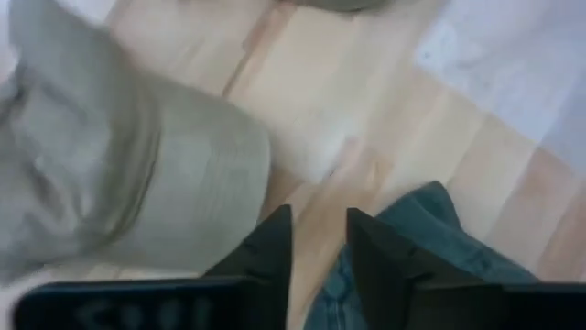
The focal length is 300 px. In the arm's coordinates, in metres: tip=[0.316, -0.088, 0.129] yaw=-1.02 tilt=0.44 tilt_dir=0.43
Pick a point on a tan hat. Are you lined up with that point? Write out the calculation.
Tan hat: at (135, 157)
Spot straight below the gripper: (300, 206)
Offset right in the image ≈ -0.101 m
Offset up in the image ≈ 0.031 m
Image right, in the arm's axes = (cos(yaw), sin(yaw)) = (cos(-1.02), sin(-1.02)) = (0.523, -0.852)
Image up, in the arm's axes = (-sin(yaw), cos(yaw)) = (0.852, 0.523)
Move = offset right × image right + offset up × image up = -0.101 × (0.523, -0.852) + 0.031 × (0.852, 0.523) = (-0.026, 0.102) m
Target = tip + move = (0.316, -0.088) + (-0.026, 0.102) = (0.290, 0.014) m
Distance to move = √((-0.026)² + 0.102²) = 0.105 m
Lined up (within 0.02 m)? 0.105 ≥ 0.02, so no
